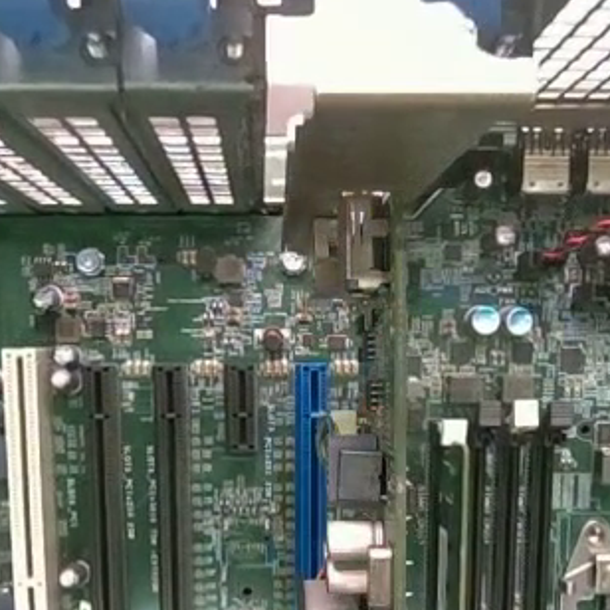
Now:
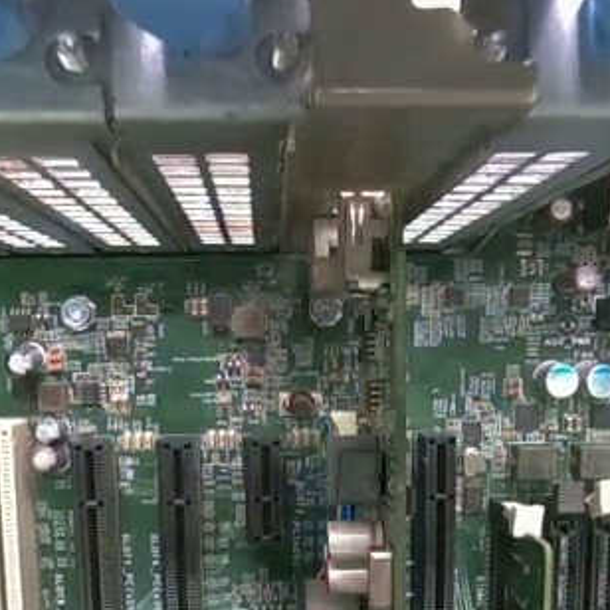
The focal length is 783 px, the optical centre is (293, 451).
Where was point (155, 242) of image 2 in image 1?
[153, 201]
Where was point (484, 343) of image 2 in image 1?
[424, 290]
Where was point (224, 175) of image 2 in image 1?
[201, 136]
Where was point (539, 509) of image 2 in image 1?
[464, 422]
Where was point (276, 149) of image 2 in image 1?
[237, 116]
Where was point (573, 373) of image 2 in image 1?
[495, 314]
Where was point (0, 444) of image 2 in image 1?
[26, 365]
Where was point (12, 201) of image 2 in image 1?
[48, 156]
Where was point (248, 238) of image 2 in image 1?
[228, 198]
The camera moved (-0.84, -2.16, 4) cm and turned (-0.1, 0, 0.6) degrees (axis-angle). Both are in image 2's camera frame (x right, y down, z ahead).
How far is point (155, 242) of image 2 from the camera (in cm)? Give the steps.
In image 1: (153, 201)
Lens distortion: small
With the camera's turn undone = (153, 201) rotated by (0.1, 0, -0.6) degrees = (150, 201)
Shift in y = 201 - 242 = -41 px
Pixels from centre = 201 - 451 = -250 px
Depth = (focal length * move down - pixels from centre * move ahead) / shift = (783 * (-2.16) - (-250) * 4) / (-41) = (-1691.28 - (-1000)) / (-41) = -691.28 / (-41) = 16.9 cm
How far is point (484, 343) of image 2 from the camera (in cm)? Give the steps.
In image 1: (424, 290)
Lens distortion: small
With the camera's turn undone = (424, 290) rotated by (0.1, 0, -0.6) degrees = (422, 287)
Shift in x = 422 - 484 = -62 px
Pixels from centre = 422 - 293 = 129 px
Depth = (focal length * move right - pixels from centre * move ahead) / shift = (783 * (-0.84) - 129 * 4) / (-62) = (-657.72 - 516) / (-62) = -1173.72 / (-62) = 18.9 cm
